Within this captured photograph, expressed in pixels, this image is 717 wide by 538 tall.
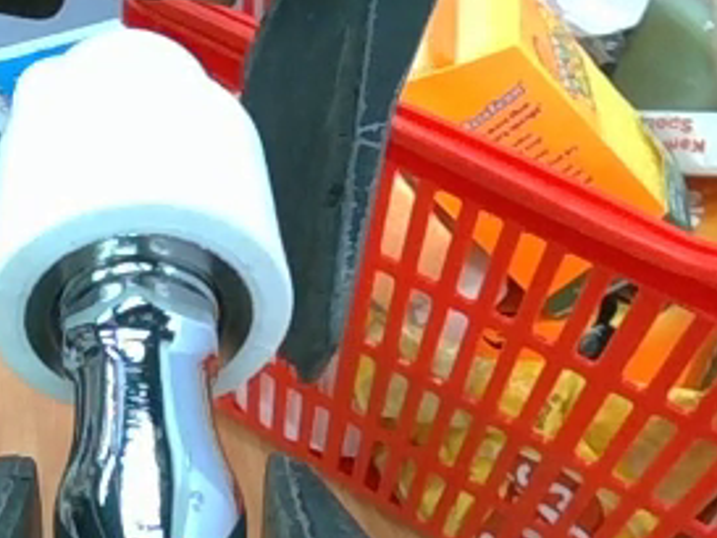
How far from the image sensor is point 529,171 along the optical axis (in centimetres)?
34.4

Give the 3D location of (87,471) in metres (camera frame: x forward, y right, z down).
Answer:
(0.114, -0.028, 0.021)

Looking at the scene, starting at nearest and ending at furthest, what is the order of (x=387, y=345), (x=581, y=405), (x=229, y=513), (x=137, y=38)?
(x=229, y=513) → (x=137, y=38) → (x=581, y=405) → (x=387, y=345)

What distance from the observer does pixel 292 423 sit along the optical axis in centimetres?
52.2

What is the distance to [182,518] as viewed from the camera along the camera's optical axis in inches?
4.32

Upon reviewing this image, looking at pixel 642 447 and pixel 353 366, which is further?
pixel 353 366

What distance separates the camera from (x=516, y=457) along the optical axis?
44.6 centimetres

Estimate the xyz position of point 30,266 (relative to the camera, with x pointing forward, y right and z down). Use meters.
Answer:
(0.127, -0.038, 0.000)

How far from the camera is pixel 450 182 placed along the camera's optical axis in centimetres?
35.9

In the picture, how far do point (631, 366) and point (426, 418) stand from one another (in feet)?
0.30

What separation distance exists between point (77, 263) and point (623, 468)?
32.9cm

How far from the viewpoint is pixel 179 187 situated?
0.13 m

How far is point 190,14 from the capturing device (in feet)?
1.22

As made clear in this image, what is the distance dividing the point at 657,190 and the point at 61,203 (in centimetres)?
38.6

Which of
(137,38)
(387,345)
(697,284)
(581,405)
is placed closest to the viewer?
(137,38)

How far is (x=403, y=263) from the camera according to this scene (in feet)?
1.35

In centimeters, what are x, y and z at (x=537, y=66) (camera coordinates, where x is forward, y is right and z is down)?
(44.2, 6.3, -7.4)

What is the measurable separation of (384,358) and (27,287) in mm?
326

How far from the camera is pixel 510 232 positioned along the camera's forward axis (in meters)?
0.38

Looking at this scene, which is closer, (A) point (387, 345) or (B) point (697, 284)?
(B) point (697, 284)

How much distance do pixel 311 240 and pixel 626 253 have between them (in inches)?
7.20

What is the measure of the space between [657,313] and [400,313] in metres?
0.09

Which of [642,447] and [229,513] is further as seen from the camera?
[642,447]
